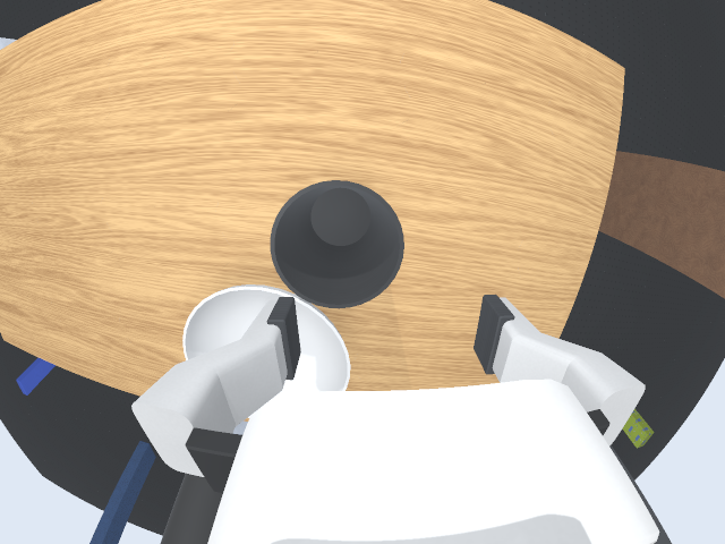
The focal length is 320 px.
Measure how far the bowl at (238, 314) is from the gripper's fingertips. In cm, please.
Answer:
25.3 centimetres
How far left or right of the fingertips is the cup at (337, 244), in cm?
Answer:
3.3 centimetres to the left
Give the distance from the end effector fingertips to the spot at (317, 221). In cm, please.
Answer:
19.3 centimetres
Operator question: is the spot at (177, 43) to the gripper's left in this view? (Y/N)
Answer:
Y
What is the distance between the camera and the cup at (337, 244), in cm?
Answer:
29.6 centimetres
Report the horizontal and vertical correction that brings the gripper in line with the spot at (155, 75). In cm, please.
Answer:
21.4 centimetres to the left; 15.8 centimetres up
